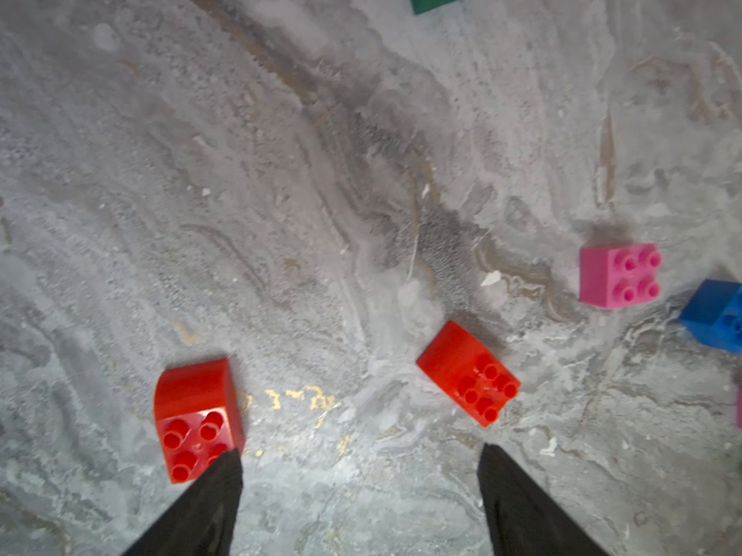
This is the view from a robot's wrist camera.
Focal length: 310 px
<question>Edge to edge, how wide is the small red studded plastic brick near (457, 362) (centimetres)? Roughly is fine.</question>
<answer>3</answer>
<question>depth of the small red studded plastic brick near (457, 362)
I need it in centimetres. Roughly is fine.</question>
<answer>16</answer>
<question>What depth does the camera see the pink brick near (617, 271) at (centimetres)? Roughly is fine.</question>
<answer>17</answer>
